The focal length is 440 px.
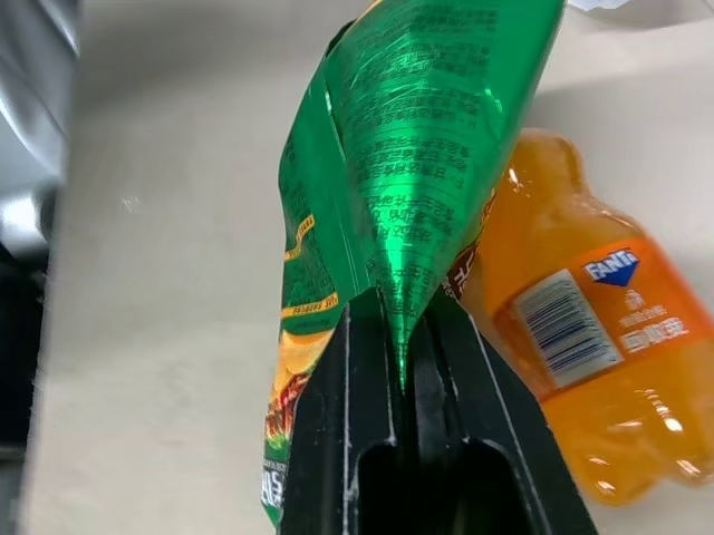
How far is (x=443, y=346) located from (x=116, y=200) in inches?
7.86

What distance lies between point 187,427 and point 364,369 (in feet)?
0.400

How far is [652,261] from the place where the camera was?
0.129m

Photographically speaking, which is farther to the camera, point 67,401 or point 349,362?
point 67,401

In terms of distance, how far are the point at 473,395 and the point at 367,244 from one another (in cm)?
3.5

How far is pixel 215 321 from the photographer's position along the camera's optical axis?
0.582 feet

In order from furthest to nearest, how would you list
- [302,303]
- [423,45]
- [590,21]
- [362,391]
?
[590,21] > [302,303] > [423,45] > [362,391]

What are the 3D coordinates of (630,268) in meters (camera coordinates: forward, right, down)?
(0.128, 0.082, 0.000)

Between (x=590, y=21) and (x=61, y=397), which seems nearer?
(x=61, y=397)

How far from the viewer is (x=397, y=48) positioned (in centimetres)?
9.6

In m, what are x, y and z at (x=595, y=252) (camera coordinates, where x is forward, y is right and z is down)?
(0.132, 0.073, -0.004)

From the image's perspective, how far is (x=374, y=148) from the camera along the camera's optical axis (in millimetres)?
88

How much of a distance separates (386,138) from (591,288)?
8.3cm

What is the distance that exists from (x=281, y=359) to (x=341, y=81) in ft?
0.263

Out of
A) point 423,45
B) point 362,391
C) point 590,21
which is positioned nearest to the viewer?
point 362,391

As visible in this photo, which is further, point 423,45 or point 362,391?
point 423,45

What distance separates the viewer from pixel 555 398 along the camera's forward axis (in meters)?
0.130

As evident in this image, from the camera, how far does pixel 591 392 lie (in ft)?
0.407

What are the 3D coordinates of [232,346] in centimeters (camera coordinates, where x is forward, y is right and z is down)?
(17.2, -4.6, 3.1)

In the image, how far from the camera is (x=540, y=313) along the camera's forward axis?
136 millimetres

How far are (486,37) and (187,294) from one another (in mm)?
148

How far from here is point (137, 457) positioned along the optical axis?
157 mm

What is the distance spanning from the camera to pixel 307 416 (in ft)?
0.200
